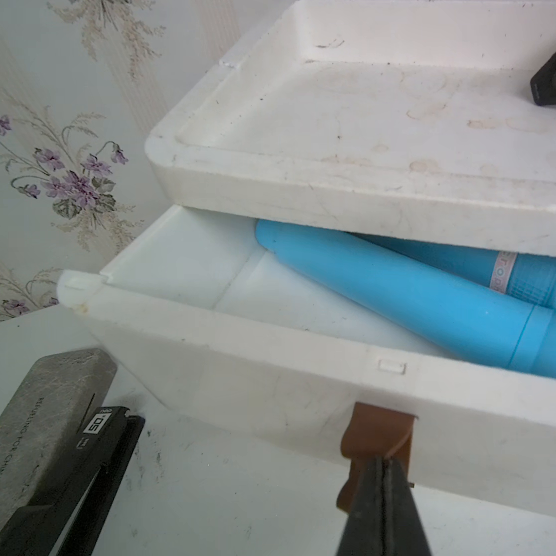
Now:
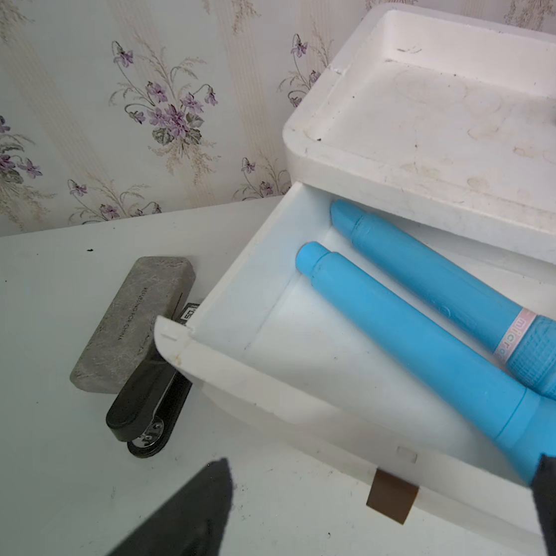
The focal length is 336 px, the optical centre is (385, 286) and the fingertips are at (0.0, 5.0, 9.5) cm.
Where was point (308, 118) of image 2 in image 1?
[183, 120]
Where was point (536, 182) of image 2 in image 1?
[504, 154]
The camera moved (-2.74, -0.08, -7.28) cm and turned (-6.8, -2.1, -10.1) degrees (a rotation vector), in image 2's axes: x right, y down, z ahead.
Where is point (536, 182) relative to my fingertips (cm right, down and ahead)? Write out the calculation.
Match in image 1: (504, 154)
Lens distortion: small
Corrected for the turn = (504, 154) rotated by (6.8, 2.1, 10.1) degrees = (551, 129)
Parallax in y = 129 - 182 = -53 px
Pixels from centre = 129 - 286 = -157 px
Depth = (focal length · move down - pixels from centre · move ahead) / parallax = (336 · (-0.08) - (-157) · (-7.28)) / (-53) = (-26.88 - 1142.96) / (-53) = -1169.84 / (-53) = 22.1 cm
Right of the camera ≈ 10.0 cm
Down from the camera ≈ -6.4 cm
Offset = (right, down, depth) - fingertips = (10.0, -6.4, 22.1) - (0.0, 5.0, 9.5) = (10.0, -11.4, 12.6) cm
Would the fingertips close on that exact spot? no
